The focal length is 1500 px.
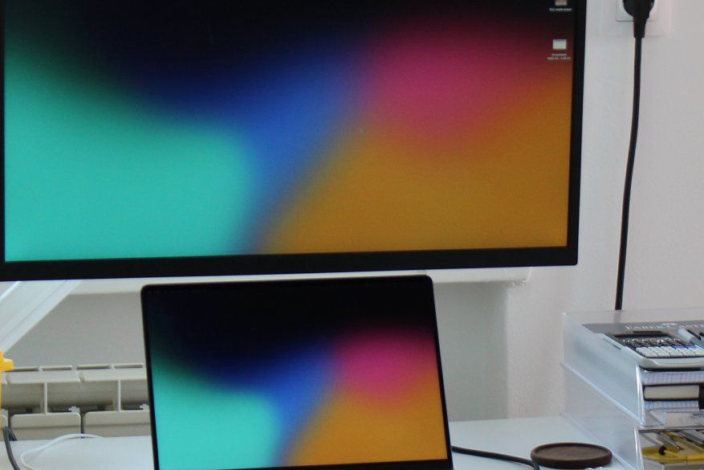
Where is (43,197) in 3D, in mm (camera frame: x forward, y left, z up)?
(1439, 296, 36)

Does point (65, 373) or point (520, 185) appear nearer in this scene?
point (520, 185)

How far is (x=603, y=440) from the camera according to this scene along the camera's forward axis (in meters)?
1.70

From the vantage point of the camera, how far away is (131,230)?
1.46 metres

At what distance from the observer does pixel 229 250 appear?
4.89 feet

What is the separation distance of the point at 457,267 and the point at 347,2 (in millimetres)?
290

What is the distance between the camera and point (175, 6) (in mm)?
1431

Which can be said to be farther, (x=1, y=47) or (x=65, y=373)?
(x=65, y=373)

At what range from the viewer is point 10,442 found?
1.61 meters

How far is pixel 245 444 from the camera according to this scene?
4.95 ft

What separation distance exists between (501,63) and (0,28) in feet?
1.62

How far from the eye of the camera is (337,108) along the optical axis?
4.86ft

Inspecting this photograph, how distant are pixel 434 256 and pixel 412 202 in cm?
6

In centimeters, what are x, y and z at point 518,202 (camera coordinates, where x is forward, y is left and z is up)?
(155, -17, 3)

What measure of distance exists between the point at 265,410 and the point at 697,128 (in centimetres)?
82

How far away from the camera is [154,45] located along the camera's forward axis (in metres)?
1.43

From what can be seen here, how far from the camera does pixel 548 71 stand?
1525mm

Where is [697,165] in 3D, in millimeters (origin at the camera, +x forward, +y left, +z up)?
(2030, -467, 95)

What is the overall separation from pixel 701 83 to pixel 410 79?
66 centimetres

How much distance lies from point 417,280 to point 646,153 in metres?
0.57

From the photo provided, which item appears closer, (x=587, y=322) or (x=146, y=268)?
(x=146, y=268)
